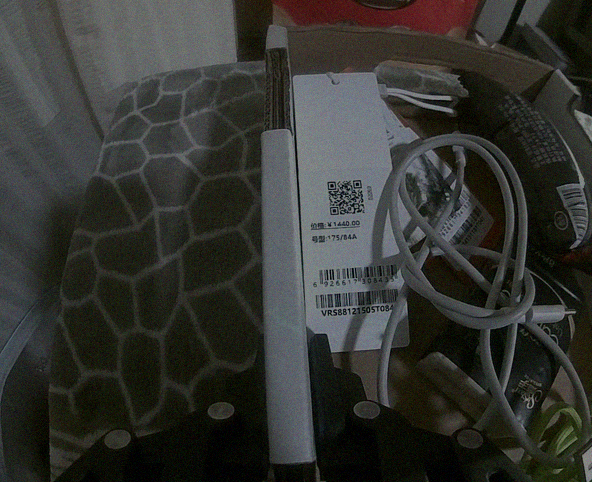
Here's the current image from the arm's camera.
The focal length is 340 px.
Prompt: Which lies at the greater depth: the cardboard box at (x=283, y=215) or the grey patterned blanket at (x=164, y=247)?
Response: the grey patterned blanket

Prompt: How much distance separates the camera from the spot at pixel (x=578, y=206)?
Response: 107 mm

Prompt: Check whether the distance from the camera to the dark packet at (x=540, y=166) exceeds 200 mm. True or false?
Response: false

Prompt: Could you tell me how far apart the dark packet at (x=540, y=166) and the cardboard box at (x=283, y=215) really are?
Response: 125 mm

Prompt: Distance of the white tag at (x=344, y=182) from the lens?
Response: 138 mm

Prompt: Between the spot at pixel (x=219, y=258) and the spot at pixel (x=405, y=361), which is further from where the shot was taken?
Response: the spot at pixel (x=219, y=258)

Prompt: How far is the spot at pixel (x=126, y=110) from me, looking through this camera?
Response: 198 mm

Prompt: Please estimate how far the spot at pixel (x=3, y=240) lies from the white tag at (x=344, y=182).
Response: 305 mm

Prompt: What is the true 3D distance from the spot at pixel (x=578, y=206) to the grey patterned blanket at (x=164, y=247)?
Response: 192 mm

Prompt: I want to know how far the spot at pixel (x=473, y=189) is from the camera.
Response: 156 mm

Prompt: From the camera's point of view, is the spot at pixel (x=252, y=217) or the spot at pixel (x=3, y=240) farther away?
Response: the spot at pixel (x=3, y=240)

